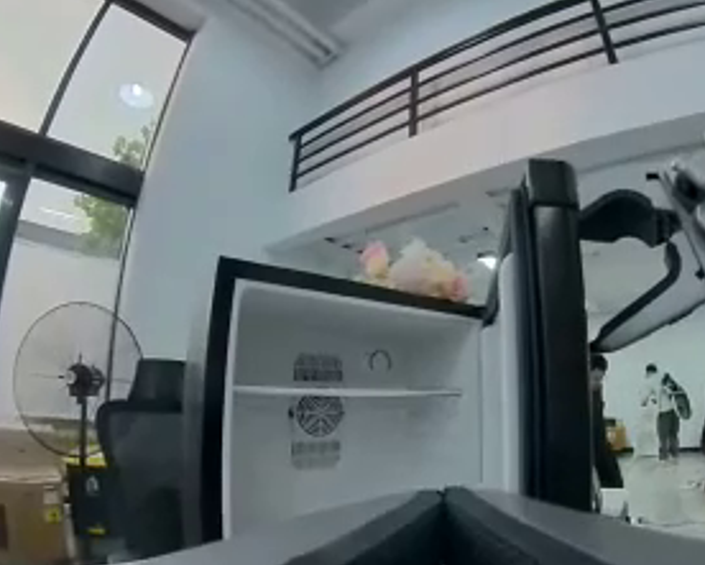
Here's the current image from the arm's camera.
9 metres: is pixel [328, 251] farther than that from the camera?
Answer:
no
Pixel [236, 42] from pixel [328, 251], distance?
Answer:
About 2.45 metres apart.
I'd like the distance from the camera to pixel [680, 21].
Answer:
It's about 1.57 metres away.
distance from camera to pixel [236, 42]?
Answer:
I'd estimate 3.78 metres.
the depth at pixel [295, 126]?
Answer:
Looks like 4.16 metres.
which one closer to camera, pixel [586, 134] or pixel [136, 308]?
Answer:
Pixel [586, 134].
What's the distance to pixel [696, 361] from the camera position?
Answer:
Its depth is about 4.46 metres.
